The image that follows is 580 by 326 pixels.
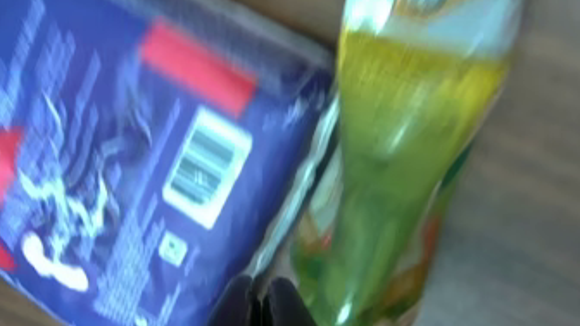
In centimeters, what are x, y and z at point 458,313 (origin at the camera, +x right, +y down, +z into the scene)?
(6.2, 5.5, 21.8)

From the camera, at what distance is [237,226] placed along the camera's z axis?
0.179 metres

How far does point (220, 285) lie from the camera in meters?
0.188

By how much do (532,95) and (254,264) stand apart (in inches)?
4.27

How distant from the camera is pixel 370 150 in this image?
0.152 m

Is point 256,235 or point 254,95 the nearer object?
point 254,95

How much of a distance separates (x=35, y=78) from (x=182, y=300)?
0.091 meters

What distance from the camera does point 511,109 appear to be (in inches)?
7.53

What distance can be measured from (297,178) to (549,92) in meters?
0.087

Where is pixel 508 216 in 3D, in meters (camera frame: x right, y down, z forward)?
(0.076, 0.018, 0.202)

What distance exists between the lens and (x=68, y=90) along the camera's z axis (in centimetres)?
18.1

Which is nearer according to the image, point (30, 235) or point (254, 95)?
point (254, 95)

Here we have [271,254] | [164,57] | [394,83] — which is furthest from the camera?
[271,254]

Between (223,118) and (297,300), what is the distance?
90 millimetres

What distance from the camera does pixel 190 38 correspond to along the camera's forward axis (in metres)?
0.167

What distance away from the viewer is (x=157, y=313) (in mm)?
195

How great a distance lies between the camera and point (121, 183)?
183 mm

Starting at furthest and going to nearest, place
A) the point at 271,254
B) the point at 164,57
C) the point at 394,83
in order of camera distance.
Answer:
1. the point at 271,254
2. the point at 164,57
3. the point at 394,83

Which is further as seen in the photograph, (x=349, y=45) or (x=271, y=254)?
(x=271, y=254)

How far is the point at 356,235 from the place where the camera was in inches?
6.27

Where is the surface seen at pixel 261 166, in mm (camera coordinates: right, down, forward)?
(-9, 1, 169)

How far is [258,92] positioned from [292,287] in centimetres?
8.4

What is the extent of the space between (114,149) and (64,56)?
35 millimetres
